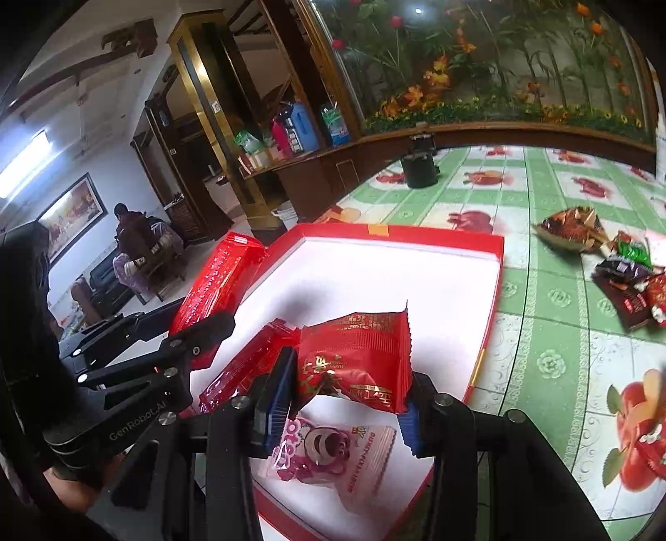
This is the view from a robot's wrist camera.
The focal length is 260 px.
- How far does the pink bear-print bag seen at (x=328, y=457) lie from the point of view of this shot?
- 0.109 meters.
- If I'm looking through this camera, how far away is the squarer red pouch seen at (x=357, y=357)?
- 0.093 meters.
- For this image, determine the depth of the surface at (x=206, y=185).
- 3.486 meters.
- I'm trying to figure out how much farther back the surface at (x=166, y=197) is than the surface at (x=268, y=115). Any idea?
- 1.868 meters.
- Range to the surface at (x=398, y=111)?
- 1.122 meters.
